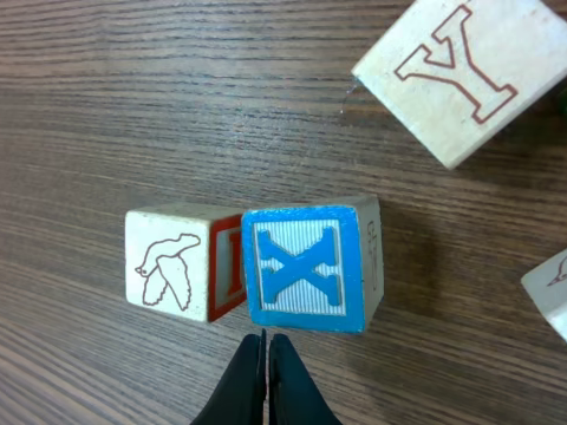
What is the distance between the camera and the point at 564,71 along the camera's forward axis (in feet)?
0.226

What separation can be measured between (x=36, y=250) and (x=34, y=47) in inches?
3.64

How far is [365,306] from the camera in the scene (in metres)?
0.091

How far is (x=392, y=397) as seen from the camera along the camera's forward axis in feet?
0.386

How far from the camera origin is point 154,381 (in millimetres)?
155

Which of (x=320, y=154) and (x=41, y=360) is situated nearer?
(x=320, y=154)

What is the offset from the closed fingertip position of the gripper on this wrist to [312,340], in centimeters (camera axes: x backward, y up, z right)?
(-3.1, -0.7, 1.4)

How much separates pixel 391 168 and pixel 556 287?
0.048 m

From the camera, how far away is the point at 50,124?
6.43 inches

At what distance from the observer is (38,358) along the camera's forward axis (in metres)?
0.185

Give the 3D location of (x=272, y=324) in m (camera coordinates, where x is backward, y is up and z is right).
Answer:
(-0.097, -0.028, -0.003)

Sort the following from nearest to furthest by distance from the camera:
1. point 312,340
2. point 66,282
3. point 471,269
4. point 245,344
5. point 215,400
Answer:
1. point 215,400
2. point 245,344
3. point 471,269
4. point 312,340
5. point 66,282

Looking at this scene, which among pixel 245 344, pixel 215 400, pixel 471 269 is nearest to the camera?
pixel 215 400

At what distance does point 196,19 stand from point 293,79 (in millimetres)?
43

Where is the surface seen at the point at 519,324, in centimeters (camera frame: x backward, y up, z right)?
(-10.3, -2.9, 6.2)

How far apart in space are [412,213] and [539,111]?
3.9 centimetres

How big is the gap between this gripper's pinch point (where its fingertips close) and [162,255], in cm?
4.0

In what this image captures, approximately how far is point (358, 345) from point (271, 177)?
0.060 meters

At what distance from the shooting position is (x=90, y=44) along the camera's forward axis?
0.491 ft

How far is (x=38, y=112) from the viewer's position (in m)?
0.166

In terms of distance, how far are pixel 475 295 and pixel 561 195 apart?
1.29 inches

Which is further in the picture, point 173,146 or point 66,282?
point 66,282

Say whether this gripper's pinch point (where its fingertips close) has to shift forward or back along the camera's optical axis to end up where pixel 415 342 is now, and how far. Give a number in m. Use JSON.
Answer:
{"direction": "forward", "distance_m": 0.019}

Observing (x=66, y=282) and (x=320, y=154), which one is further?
(x=66, y=282)

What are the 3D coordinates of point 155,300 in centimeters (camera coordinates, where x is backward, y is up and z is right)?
(-11.1, -2.6, -3.8)

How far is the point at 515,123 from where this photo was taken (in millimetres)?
98

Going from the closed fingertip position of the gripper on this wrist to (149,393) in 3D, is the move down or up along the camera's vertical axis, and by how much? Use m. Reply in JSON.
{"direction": "down", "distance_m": 0.041}
